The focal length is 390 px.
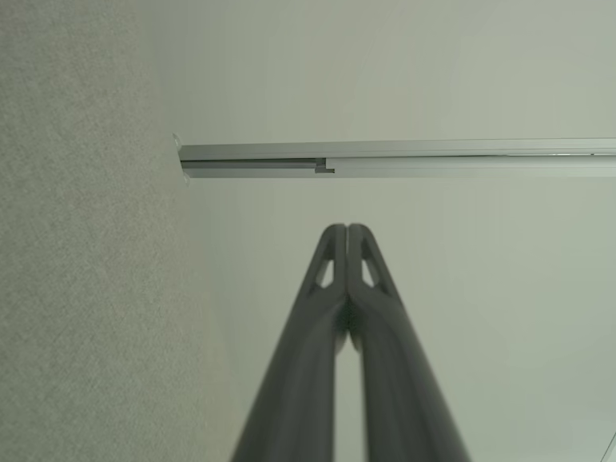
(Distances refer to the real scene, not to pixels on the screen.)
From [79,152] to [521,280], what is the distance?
735 millimetres

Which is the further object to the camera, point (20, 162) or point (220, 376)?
point (220, 376)

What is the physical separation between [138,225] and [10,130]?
0.381 ft

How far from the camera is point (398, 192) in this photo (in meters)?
0.66

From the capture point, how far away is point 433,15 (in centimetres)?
52.6

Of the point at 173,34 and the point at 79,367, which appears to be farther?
the point at 173,34

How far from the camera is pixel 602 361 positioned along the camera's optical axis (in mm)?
802

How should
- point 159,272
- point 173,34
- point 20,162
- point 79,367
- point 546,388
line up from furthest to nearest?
point 546,388, point 173,34, point 159,272, point 79,367, point 20,162

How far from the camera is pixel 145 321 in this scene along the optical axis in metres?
0.30

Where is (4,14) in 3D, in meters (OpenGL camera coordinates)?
(-0.141, 0.100, -0.187)

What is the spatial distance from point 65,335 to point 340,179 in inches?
19.99

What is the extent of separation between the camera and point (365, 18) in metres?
0.54

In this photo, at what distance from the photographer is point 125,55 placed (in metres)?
0.29

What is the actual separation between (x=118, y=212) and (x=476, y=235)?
59.1 centimetres

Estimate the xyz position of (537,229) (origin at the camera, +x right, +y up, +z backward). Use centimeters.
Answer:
(41.1, 0.3, -65.9)

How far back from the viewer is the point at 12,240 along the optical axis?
193mm

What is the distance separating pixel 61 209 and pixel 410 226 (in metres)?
0.56

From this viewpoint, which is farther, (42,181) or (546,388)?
(546,388)

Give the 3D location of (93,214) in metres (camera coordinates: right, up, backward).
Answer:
(-0.128, 0.010, -0.249)

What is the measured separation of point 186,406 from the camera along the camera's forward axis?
37.7 centimetres

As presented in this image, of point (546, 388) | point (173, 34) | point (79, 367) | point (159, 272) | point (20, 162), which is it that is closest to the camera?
point (20, 162)

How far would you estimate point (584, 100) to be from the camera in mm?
551

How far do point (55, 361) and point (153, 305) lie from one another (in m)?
0.10
